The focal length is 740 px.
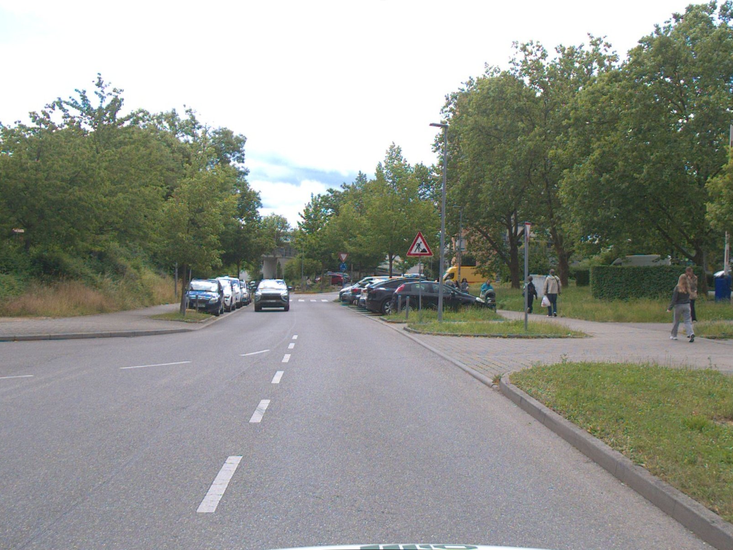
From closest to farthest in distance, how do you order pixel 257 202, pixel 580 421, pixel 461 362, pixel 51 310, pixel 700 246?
1. pixel 580 421
2. pixel 461 362
3. pixel 51 310
4. pixel 700 246
5. pixel 257 202

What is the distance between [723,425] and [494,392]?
10.9 feet

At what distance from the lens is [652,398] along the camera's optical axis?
8436 millimetres

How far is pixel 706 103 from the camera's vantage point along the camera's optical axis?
29.0 meters

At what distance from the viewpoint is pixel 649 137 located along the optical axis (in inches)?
1276

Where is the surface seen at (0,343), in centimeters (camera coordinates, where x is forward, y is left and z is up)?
(1713, 839, -149)

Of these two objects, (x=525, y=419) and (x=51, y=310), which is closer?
(x=525, y=419)

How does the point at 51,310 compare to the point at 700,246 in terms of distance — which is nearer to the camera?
the point at 51,310

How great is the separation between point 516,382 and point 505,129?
43.9 m

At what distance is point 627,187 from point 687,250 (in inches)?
281

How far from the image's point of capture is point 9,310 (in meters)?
21.9

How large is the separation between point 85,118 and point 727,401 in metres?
30.7

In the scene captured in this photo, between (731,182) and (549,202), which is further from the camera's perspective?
(549,202)

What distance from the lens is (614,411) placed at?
7627 millimetres

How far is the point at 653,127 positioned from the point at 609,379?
24.3 m

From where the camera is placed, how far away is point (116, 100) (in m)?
33.6

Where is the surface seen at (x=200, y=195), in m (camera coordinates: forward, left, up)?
(27.06, 6.03, 2.77)

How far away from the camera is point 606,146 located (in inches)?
1316

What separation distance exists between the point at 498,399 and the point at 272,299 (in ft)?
101

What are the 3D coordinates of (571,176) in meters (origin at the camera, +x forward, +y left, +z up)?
(34.39, -9.60, 4.39)

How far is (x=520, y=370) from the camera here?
437 inches

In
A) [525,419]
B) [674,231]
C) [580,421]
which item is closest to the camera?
[580,421]

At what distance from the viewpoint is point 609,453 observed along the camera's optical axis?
19.8 ft
